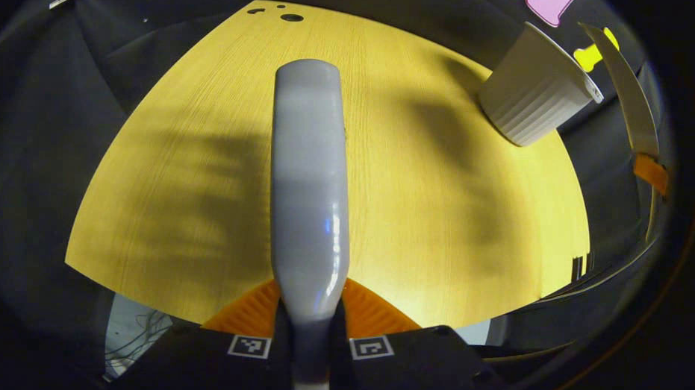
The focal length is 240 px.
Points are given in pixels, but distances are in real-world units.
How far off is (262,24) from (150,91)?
28.0cm

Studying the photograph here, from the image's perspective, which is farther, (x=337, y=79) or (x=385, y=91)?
(x=385, y=91)

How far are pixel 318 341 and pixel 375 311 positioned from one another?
0.108ft

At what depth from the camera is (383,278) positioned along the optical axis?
230mm

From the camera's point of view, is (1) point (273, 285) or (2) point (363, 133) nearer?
(1) point (273, 285)

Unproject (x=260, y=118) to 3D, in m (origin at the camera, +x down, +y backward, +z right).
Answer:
(-0.103, -0.254, -0.102)

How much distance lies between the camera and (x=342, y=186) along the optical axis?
0.368ft

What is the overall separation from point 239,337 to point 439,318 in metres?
0.240

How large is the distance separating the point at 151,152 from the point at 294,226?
0.720ft

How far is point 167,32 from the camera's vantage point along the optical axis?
0.305 metres

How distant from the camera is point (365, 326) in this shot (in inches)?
3.63

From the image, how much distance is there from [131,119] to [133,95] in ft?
0.570

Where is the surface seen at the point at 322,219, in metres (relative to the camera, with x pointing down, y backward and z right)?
(0.013, -0.106, -0.011)

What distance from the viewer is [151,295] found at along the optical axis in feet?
0.479

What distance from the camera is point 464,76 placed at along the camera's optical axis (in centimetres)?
47.5

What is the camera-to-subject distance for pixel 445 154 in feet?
1.078

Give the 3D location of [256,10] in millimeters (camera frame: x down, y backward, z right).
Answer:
(-467, -351, -187)

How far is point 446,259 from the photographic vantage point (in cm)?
26.0

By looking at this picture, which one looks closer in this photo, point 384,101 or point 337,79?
point 337,79

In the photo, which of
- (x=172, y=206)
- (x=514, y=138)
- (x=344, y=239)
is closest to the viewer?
(x=344, y=239)

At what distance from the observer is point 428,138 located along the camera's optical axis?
330 millimetres

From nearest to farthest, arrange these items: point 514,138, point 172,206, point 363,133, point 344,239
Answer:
point 344,239 < point 172,206 < point 363,133 < point 514,138

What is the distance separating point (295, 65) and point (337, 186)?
3.25 inches
